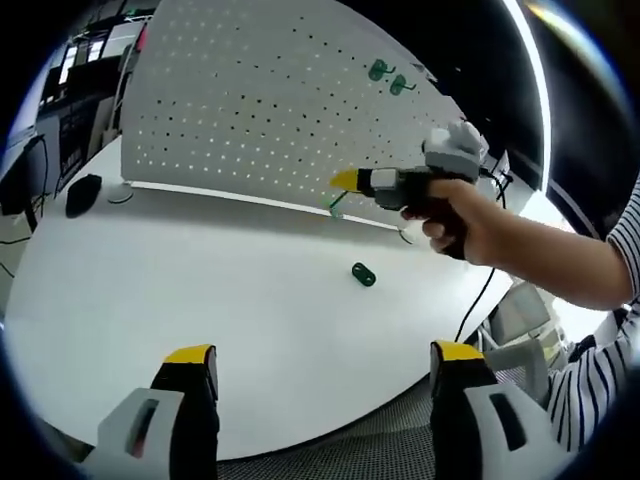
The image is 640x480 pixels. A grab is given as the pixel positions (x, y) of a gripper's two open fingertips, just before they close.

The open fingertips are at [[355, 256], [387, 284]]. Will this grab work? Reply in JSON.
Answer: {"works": false, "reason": "misses"}

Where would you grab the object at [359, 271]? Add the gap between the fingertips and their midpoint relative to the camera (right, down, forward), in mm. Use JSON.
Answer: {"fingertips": [[344, 261], [378, 292]], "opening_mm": 77, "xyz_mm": [66, 50, 347]}

